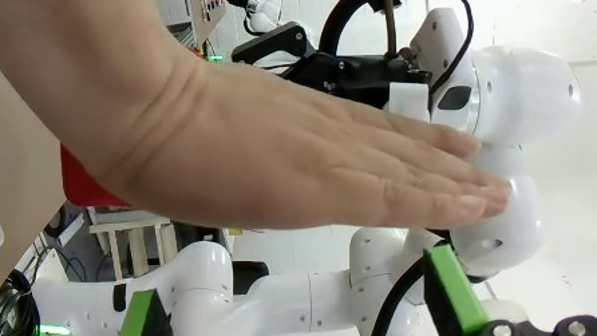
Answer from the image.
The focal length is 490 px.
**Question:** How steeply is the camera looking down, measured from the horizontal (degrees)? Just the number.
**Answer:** 1

